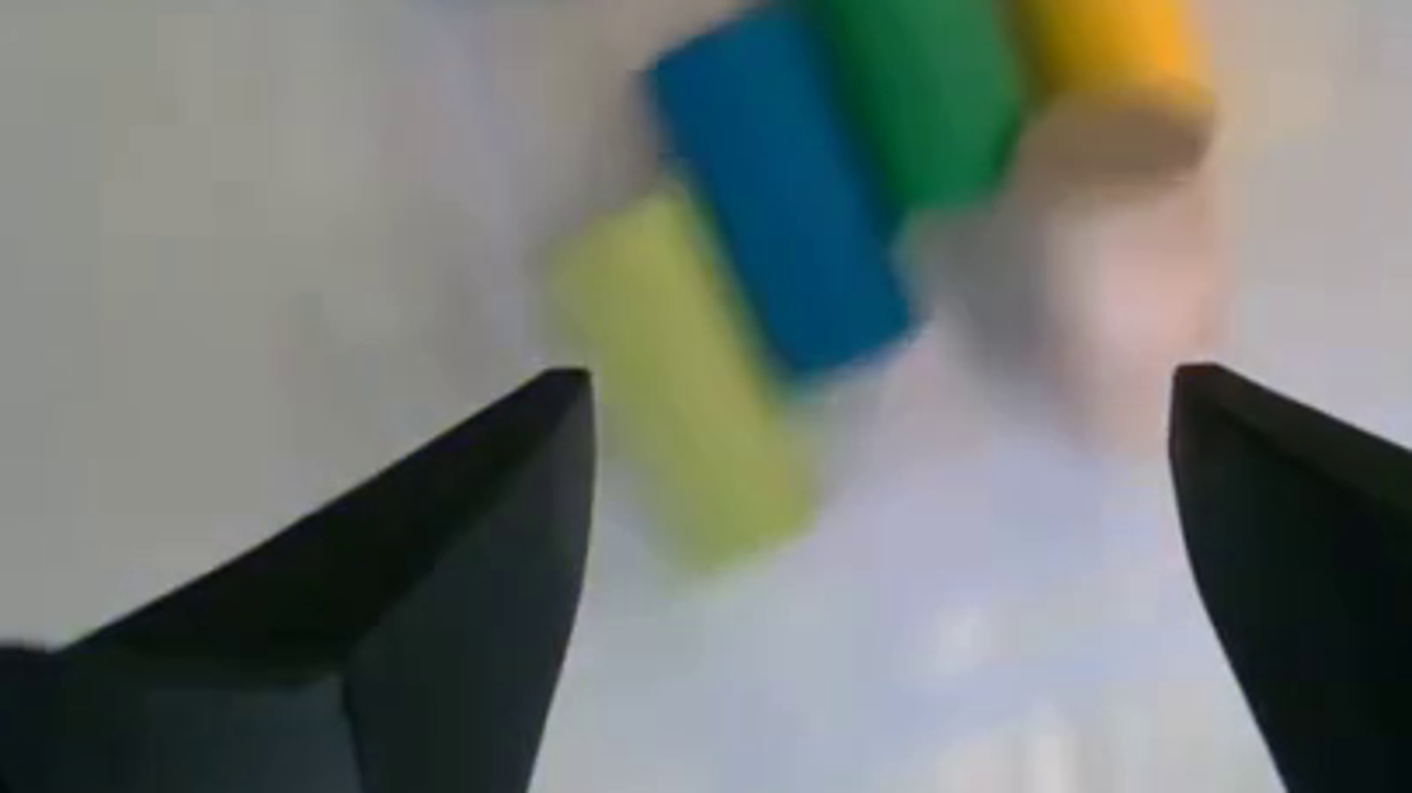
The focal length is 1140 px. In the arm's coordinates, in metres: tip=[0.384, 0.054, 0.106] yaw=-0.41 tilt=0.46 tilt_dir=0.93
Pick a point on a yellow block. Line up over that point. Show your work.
Yellow block: pixel (648, 304)
Spot straight below the gripper: (776, 399)
Offset right in the image: about -0.021 m
Offset up in the image: about 0.016 m
Image right, in the arm's axes = (cos(yaw), sin(yaw)) = (cos(-0.41), sin(-0.41)) = (0.917, -0.399)
Image up, in the arm's axes = (-sin(yaw), cos(yaw)) = (0.399, 0.917)
Move = offset right * image right + offset up * image up = -0.021 * (0.917, -0.399) + 0.016 * (0.399, 0.917) = (-0.013, 0.023) m
Goal = tip + move = (0.384, 0.054) + (-0.013, 0.023) = (0.371, 0.077) m
Length of the move = sqrt((-0.013)^2 + 0.023^2) = 0.026 m
Lined up before moving (within 0.02 m)? 0.026 >= 0.02, so no
